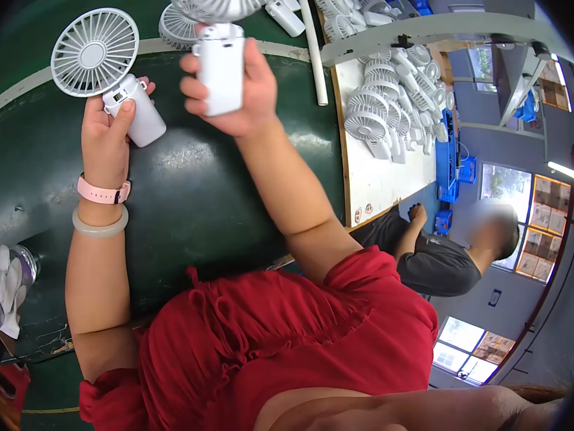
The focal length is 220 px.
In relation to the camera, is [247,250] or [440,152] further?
[440,152]

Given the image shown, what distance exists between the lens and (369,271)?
0.241m

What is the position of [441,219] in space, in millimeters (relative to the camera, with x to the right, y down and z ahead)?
(2578, 50, 3036)

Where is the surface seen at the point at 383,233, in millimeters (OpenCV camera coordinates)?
(391, 70, 829)

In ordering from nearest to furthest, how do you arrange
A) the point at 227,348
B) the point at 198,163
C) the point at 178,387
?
1. the point at 178,387
2. the point at 227,348
3. the point at 198,163

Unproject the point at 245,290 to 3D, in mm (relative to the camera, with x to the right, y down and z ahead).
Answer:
(-44, 81, 226)

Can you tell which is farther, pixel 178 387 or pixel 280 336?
pixel 280 336

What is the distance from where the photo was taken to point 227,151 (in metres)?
0.322

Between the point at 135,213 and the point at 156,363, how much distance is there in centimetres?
19.5

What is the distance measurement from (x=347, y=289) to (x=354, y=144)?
336 mm

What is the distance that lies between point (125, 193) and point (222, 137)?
0.163 meters

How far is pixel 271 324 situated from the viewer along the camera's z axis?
0.642 ft

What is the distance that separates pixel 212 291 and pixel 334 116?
41.0 cm

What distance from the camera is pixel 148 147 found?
0.821 feet

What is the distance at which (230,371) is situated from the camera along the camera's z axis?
157mm

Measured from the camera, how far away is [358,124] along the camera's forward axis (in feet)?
1.294

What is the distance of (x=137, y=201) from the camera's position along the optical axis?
248 millimetres

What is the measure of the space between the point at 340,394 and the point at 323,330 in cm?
6.8

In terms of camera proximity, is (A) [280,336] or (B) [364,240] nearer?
(A) [280,336]

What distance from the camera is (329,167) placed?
0.457 meters

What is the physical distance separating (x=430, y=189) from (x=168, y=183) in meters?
3.390

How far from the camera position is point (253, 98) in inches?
8.38

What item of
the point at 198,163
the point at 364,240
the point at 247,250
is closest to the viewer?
the point at 198,163
